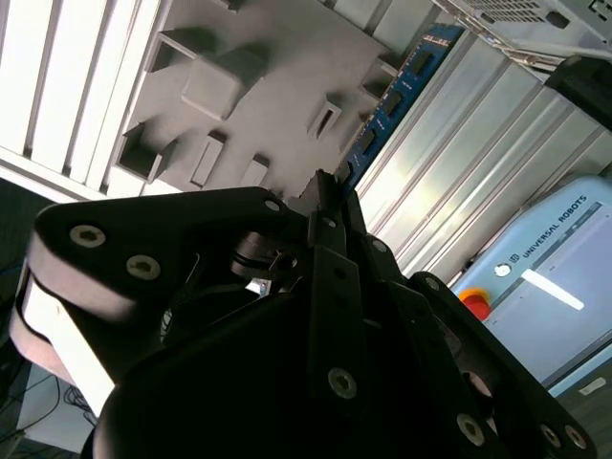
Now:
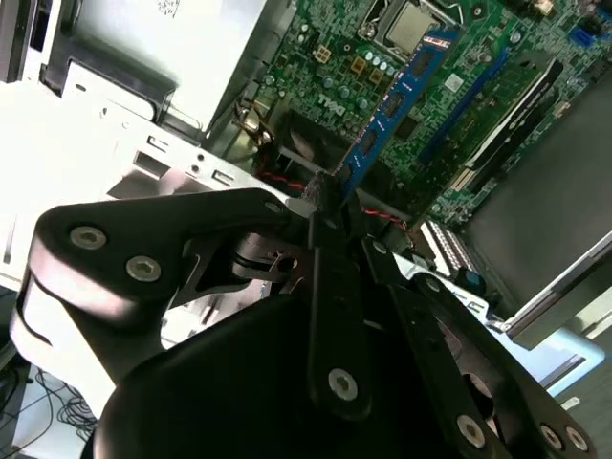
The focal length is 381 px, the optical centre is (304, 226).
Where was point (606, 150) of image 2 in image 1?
out of view
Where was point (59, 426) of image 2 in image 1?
[66, 407]
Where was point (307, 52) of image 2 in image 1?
out of view
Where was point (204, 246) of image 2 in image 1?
on the gripper
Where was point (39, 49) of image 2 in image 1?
out of view
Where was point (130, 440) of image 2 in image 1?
on the gripper
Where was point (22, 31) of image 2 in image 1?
out of view
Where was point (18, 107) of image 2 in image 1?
out of view
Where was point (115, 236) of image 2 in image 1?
on the gripper
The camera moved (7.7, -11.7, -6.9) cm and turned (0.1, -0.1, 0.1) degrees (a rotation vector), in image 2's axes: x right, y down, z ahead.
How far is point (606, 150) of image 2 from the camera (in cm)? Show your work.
Match in image 1: out of view, so can't triangulate
Depth ≈ 27.9 cm
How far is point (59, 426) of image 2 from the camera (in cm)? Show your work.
Match in image 1: (66, 407)
Lens distortion: small
Without the rotation = (66, 407) rotated by (-0.1, 0.1, -0.1) degrees = (67, 408)
Disparity in y = 408 − 426 = -18 px
Pixels from centre = 408 − 226 = 182 px
Depth = (focal length × move down − pixels from centre × move ahead) ÷ disparity = (381 × (-11.7) − 182 × (-6.9)) ÷ (-18) = (-4457.7 − (-1255.8)) ÷ (-18) = -3201.9 ÷ (-18) = 177.9 cm
